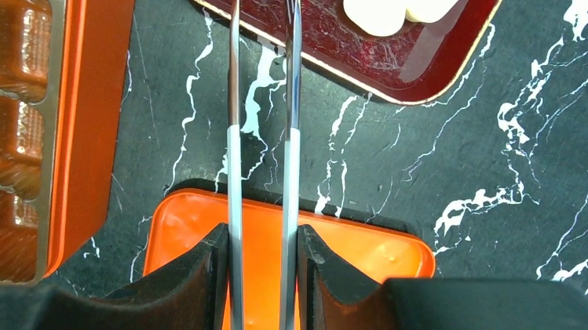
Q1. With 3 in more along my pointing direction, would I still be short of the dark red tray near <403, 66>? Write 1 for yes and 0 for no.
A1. 1

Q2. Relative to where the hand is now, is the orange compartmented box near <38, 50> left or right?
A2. Left

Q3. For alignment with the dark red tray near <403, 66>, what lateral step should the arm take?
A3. Right: 81 mm

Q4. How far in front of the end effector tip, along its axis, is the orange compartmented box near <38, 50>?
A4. 85 mm

